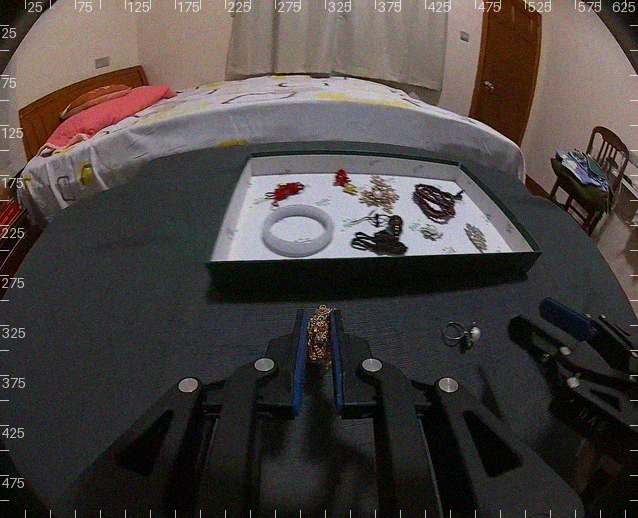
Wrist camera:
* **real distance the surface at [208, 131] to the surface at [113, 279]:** 45 centimeters.
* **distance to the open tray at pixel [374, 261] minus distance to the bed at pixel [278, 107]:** -31 centimeters.
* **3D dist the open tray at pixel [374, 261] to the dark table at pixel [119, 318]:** 22 centimeters.
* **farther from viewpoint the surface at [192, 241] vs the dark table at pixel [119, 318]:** The surface at [192, 241].
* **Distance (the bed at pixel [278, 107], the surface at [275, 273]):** 47 centimeters.
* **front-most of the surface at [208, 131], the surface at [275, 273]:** The surface at [275, 273].
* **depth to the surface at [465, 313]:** 17 centimeters.
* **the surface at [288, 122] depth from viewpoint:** 49 centimeters.
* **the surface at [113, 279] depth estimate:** 18 centimeters.
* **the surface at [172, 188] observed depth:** 31 centimeters.
